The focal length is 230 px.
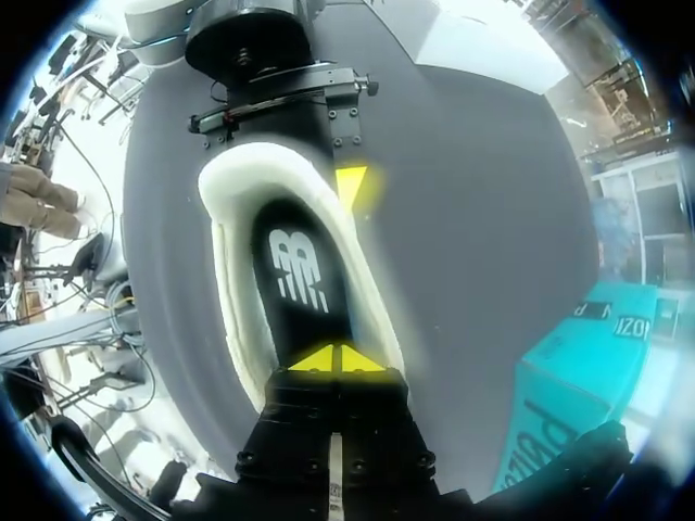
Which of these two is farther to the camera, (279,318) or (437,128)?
(437,128)

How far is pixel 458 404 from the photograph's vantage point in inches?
7.68

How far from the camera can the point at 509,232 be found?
0.20m

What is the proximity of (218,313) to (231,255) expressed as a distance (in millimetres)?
108

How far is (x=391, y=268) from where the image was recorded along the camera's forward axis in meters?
0.19

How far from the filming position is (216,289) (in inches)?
7.12

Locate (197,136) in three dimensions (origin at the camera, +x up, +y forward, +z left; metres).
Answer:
(0.134, 0.180, 0.151)

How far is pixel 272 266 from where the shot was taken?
13.4cm

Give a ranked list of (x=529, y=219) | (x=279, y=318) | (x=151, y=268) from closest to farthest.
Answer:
1. (x=279, y=318)
2. (x=151, y=268)
3. (x=529, y=219)

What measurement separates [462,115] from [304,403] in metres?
0.29

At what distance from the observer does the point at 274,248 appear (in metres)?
0.13

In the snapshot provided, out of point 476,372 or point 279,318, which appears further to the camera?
point 476,372

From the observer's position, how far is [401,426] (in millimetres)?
61

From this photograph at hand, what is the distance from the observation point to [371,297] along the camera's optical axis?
0.10m

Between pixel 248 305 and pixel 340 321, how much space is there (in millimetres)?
53

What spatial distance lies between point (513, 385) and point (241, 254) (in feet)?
1.08

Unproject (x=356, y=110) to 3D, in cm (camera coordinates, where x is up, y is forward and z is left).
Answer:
(9.9, 12.4, -1.1)

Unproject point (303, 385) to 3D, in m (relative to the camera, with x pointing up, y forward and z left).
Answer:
(-0.046, 0.076, 0.014)

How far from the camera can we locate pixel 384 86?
18.9 centimetres

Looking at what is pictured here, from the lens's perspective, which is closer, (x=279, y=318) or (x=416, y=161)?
(x=279, y=318)

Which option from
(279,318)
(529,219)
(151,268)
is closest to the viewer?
(279,318)

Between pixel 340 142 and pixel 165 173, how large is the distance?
0.635 feet

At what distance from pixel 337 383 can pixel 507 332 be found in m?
0.22
